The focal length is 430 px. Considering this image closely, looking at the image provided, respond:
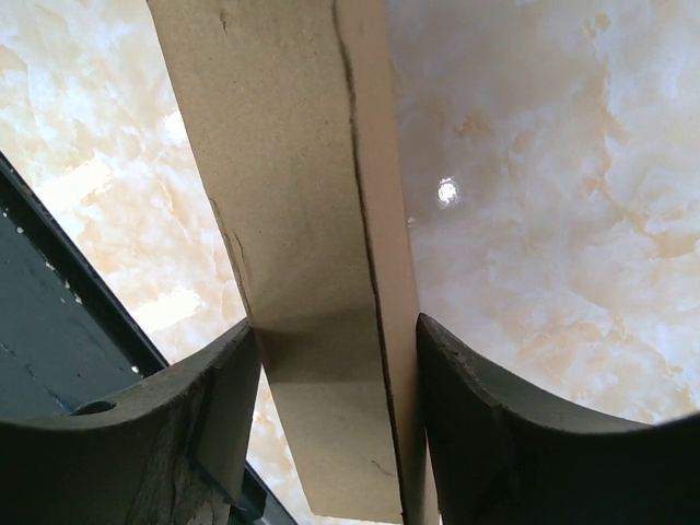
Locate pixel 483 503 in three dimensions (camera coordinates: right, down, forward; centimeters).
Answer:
(2.4, 4.3, 7.7)

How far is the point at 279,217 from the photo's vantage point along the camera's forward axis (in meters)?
0.106

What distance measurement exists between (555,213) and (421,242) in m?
0.063

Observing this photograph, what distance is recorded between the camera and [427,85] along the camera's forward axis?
7.02 inches

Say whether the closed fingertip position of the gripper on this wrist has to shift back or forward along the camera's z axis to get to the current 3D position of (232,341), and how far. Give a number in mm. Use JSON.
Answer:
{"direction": "back", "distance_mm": 35}

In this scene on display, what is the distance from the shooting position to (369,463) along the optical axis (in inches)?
5.34

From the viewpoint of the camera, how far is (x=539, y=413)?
2.79 inches

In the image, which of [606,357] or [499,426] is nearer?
[499,426]

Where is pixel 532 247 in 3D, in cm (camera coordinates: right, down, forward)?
(8.8, -0.9, 20.7)

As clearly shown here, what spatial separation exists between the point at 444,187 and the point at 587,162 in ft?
0.206

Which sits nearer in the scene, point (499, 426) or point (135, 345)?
point (499, 426)

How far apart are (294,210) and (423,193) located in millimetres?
108

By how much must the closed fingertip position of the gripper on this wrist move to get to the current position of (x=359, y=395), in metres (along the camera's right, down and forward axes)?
(0.006, 0.017, -0.025)

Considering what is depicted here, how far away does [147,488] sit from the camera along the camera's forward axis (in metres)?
0.063

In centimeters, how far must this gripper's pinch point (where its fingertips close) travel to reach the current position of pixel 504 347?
12.5

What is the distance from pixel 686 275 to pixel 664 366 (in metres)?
0.057

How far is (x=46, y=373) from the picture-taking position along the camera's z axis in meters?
0.264

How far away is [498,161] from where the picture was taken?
19.0 centimetres

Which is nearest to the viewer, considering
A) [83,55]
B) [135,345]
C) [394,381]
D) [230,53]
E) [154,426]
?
[154,426]

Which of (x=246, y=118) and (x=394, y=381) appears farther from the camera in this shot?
(x=394, y=381)

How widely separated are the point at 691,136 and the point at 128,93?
9.61 inches

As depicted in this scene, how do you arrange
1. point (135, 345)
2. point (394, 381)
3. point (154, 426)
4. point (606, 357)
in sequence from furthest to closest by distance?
point (135, 345), point (606, 357), point (394, 381), point (154, 426)

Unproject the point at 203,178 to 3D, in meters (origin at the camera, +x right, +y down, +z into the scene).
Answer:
(-0.037, -0.022, 0.108)

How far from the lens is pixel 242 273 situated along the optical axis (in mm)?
118

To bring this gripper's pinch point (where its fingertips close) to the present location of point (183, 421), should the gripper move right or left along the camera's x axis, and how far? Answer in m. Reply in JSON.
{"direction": "left", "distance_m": 0.026}

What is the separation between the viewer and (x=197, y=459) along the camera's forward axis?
0.080 metres

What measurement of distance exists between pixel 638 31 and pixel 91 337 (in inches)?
12.17
